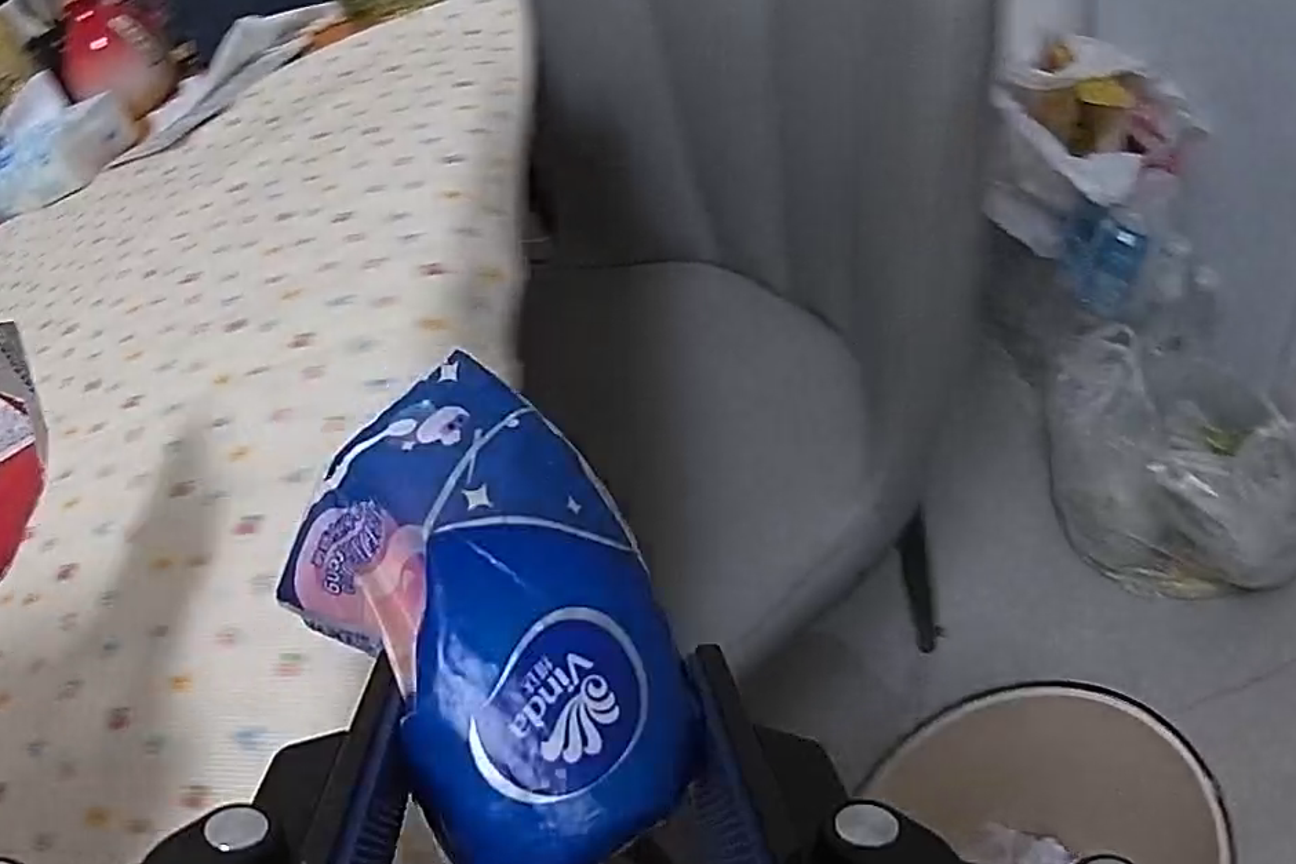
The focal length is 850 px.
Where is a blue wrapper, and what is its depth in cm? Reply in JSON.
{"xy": [462, 549], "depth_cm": 10.8}
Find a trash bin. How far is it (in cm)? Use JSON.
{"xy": [1076, 766], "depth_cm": 45.1}
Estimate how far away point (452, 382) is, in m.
0.125
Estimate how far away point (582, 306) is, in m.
0.750
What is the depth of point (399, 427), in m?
0.120
